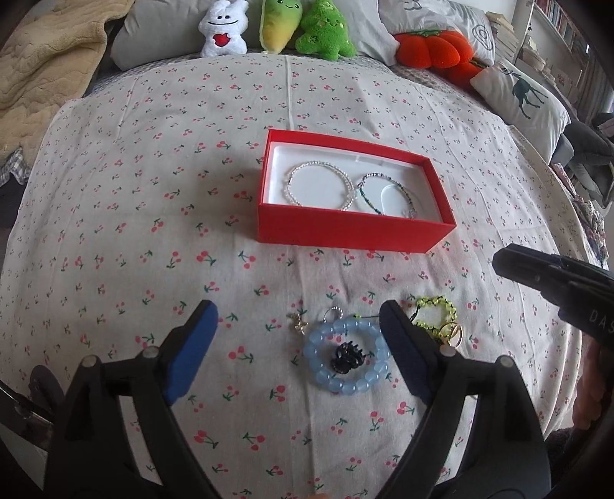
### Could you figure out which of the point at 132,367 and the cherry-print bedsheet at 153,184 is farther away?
The cherry-print bedsheet at 153,184

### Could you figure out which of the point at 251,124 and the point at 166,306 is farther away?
The point at 251,124

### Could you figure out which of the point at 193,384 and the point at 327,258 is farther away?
The point at 327,258

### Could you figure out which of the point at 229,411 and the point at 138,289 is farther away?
The point at 138,289

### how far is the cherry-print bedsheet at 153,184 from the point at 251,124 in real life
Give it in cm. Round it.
15cm

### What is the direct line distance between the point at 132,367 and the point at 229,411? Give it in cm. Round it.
11cm

